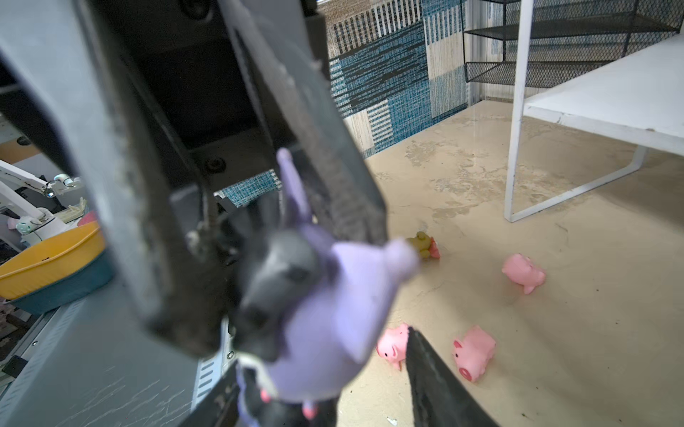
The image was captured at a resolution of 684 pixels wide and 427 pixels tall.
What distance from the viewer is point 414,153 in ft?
2.007

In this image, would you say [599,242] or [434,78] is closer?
[599,242]

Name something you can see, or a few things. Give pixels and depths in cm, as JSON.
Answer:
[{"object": "pink pig", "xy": [392, 343], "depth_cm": 25.1}]

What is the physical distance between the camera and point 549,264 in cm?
29.1

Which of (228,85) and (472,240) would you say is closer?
(228,85)

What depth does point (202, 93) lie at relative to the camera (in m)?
0.082

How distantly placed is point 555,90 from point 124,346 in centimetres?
71.5

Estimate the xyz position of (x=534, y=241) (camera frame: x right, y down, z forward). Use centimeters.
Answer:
(26.1, 3.8, 32.0)

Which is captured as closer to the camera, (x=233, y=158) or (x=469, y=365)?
(x=233, y=158)

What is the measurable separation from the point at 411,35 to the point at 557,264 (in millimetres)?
626

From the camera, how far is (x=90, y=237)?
559mm

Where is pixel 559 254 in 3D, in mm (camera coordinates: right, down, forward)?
(273, 51, 296)

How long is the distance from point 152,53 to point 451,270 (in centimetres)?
35.1

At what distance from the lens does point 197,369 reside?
336mm

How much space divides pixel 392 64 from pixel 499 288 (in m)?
0.606

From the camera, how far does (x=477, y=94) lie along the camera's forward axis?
757 mm

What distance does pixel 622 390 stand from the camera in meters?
0.195

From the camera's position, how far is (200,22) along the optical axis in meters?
0.069
